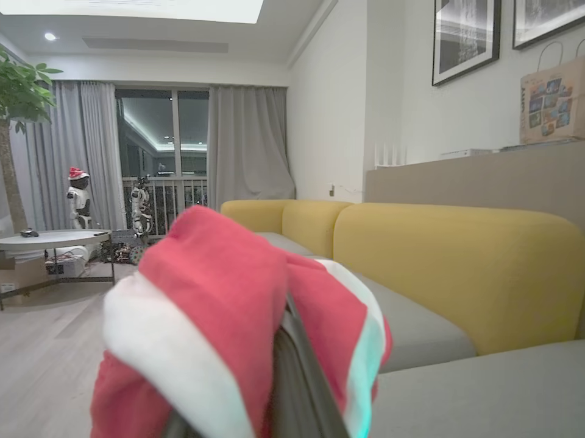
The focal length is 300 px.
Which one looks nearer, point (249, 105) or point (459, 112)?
point (459, 112)

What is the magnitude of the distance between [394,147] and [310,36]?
161.1cm

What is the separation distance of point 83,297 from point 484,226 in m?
2.398

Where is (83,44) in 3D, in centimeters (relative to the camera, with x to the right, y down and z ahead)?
(-230.2, -195.1, 307.9)

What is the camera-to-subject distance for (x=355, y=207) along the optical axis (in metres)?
1.763

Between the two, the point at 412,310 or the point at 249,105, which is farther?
the point at 249,105

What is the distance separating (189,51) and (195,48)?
0.093 metres

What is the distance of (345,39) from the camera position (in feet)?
7.857

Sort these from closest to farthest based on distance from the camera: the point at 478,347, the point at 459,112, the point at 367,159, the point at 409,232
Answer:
1. the point at 478,347
2. the point at 409,232
3. the point at 459,112
4. the point at 367,159

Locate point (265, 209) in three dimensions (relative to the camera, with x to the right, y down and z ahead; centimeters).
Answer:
(-26.3, -8.5, 293.0)

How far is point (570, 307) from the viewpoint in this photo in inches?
34.12

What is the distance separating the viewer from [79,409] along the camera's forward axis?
97.5 cm

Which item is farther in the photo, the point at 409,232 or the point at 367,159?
the point at 367,159

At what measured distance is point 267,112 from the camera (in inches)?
144.11

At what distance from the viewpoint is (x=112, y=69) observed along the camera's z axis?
330.1 centimetres

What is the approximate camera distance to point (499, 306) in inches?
34.64

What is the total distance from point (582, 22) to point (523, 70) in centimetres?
24.1

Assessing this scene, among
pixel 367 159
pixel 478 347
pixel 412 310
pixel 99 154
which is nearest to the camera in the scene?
pixel 478 347

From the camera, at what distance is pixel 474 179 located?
1.286 metres

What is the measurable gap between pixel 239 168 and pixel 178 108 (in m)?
1.190

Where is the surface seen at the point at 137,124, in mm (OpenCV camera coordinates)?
(-1969, -1206, 3666)

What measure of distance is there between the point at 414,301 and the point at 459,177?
0.562 meters

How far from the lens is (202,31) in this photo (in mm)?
3124
